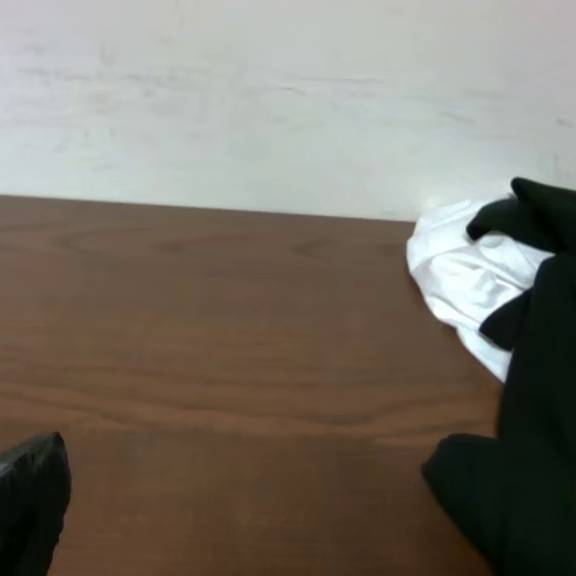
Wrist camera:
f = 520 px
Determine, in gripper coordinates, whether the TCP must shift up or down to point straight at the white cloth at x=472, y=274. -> down
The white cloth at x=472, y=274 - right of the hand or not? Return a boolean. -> true
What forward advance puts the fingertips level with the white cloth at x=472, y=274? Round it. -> 35 cm
